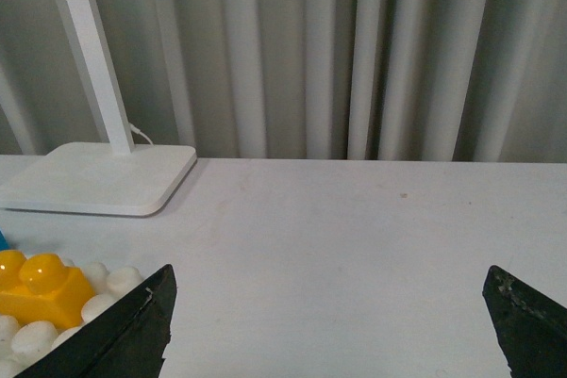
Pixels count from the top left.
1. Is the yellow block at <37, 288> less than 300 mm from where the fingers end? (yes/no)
yes
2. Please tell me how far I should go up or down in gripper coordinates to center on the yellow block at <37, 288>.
down 106 mm
